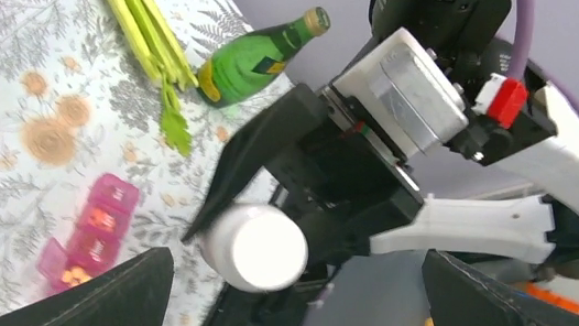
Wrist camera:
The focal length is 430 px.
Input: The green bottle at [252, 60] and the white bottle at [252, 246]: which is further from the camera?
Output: Probably the green bottle.
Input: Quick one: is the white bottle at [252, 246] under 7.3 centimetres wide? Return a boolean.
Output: True
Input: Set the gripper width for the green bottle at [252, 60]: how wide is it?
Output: About 5.6 centimetres.
